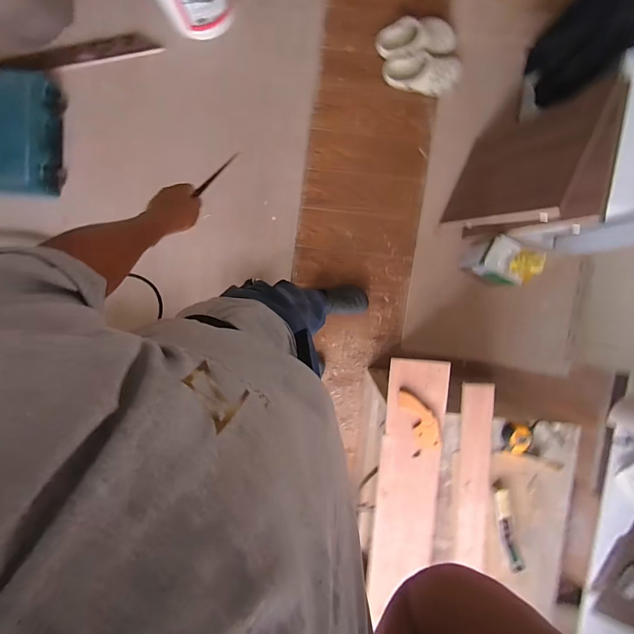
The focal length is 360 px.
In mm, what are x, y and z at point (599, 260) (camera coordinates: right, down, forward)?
(960, -192, 1232)

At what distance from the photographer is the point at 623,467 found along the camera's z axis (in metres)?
0.782

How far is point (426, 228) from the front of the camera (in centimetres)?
136.8

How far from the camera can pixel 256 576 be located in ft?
0.509

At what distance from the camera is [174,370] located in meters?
0.192

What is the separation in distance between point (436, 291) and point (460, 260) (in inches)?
5.76

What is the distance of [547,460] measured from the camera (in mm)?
939

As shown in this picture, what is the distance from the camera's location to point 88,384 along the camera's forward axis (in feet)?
0.482

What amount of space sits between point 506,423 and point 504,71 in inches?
48.24

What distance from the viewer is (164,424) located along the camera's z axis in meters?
0.166

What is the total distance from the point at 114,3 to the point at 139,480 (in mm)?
1891

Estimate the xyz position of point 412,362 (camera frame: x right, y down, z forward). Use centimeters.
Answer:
(23.8, 11.3, 90.8)

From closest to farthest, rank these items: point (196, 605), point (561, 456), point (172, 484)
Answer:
point (196, 605)
point (172, 484)
point (561, 456)

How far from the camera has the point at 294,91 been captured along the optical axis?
134.9 cm

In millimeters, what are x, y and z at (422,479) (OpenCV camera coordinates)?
(271, 417, 929)

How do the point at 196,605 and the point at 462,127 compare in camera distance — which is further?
the point at 462,127

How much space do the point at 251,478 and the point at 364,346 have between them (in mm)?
1235

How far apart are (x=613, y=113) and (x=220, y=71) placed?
48.23 inches

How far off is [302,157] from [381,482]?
112.6 cm

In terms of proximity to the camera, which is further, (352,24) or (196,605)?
(352,24)

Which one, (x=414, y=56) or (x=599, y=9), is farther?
(x=414, y=56)

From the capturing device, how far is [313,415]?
0.346 metres

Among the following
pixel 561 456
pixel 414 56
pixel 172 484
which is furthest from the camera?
pixel 414 56
